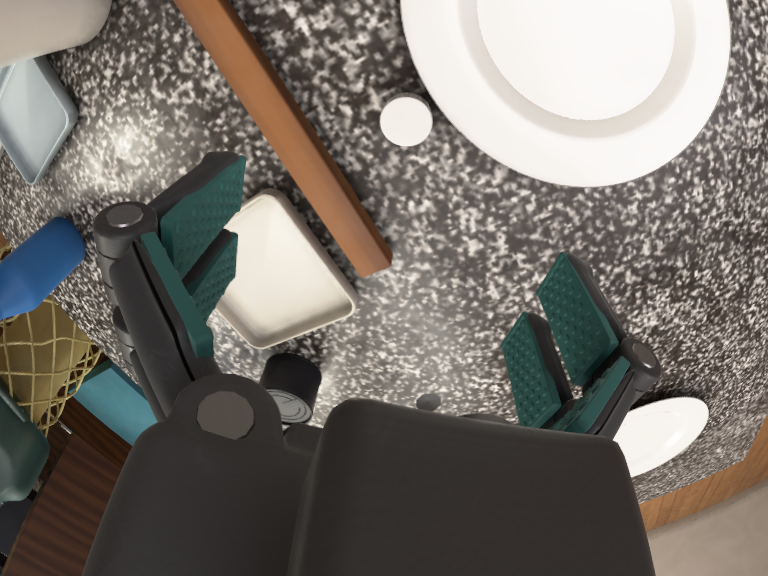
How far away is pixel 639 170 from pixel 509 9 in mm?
157

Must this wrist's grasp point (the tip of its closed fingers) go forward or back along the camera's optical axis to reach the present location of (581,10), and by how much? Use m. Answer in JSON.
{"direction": "forward", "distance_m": 0.058}

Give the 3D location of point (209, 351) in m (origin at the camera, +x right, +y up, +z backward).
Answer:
(-0.030, -0.011, -0.060)

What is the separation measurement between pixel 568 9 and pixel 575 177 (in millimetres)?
127

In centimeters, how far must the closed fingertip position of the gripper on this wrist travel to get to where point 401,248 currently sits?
19.9

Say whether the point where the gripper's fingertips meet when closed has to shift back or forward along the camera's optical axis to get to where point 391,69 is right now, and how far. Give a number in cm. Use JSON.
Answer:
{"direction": "forward", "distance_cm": 10.8}

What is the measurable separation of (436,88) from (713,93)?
0.745 ft

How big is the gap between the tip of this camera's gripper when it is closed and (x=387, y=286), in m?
0.224

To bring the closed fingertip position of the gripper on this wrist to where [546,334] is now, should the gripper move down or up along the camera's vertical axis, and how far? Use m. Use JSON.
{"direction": "down", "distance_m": 0.027}

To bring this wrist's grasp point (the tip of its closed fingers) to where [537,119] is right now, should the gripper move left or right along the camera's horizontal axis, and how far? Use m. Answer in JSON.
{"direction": "right", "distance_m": 0.107}

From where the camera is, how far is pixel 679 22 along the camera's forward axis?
6.95 inches

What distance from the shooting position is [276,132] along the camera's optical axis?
10.19 inches

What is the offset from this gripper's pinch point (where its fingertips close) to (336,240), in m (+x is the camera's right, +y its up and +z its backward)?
(-0.042, 0.030, -0.175)

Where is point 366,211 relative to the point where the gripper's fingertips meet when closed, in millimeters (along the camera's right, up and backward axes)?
(-17, 54, -179)

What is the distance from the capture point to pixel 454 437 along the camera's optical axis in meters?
0.029

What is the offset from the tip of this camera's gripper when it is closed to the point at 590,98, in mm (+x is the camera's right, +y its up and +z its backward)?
(150, 131, -96)

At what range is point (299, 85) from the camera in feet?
0.835

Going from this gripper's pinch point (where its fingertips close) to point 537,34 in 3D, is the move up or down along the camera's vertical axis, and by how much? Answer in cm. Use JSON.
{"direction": "up", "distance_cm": 16.6}

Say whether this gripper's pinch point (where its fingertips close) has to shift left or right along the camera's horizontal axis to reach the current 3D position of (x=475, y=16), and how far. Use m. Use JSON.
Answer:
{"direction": "right", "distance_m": 0.059}

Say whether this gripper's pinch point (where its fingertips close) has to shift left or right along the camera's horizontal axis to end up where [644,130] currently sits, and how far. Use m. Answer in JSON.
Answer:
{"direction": "right", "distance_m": 0.196}
